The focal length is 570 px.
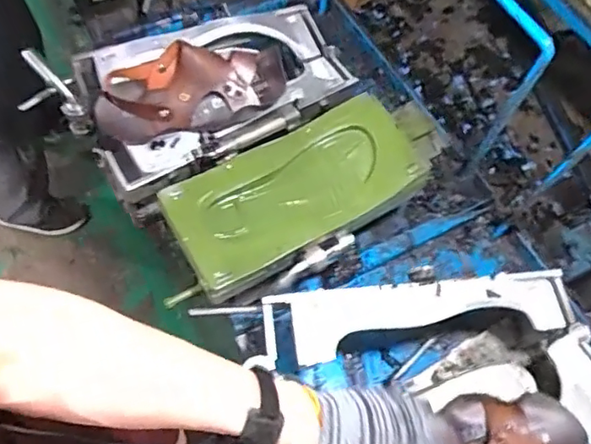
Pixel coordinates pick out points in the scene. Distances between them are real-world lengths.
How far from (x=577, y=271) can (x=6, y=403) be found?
1.076 metres

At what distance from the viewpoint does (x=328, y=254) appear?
784 millimetres

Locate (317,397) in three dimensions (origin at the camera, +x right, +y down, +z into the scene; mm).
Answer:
(20, 161, 527)

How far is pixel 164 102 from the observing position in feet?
2.861

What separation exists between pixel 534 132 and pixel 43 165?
170.4cm

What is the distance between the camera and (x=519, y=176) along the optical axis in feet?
6.482

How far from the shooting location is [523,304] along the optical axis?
0.794 meters

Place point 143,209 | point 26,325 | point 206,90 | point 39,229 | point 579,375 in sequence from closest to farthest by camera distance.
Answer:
point 26,325 < point 579,375 < point 206,90 < point 143,209 < point 39,229

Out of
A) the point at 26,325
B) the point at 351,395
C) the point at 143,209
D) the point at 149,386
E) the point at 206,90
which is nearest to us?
the point at 26,325

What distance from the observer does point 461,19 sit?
226.9cm

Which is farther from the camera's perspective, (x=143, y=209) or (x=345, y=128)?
(x=143, y=209)

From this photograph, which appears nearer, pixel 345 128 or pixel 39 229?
pixel 345 128

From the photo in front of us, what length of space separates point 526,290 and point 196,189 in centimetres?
48.7

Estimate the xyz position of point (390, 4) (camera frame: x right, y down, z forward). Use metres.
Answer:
(0.372, -0.859, 2.237)

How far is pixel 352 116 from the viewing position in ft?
2.929

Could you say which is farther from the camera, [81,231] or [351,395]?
[81,231]

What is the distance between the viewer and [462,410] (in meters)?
0.676

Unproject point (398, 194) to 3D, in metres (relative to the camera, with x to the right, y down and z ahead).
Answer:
(0.153, -0.042, 0.853)

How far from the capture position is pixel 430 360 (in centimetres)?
90.0

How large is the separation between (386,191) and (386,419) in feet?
1.263

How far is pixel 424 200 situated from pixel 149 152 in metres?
0.500

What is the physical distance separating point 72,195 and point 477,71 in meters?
1.589

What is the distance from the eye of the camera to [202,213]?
2.708 feet
